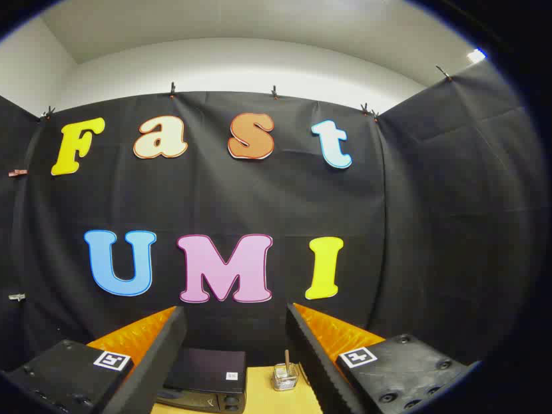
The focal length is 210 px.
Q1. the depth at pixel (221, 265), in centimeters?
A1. I'd say 70.6 centimeters.

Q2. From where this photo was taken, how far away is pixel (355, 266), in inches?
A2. It's about 33.3 inches away.

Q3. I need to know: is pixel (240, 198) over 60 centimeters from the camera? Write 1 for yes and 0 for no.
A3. 1

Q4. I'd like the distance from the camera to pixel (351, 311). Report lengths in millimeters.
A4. Close to 822 millimeters.

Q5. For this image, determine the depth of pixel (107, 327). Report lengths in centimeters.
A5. Somewhere near 52.9 centimeters.

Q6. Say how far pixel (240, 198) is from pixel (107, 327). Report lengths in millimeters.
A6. Roughly 851 millimeters in a straight line.

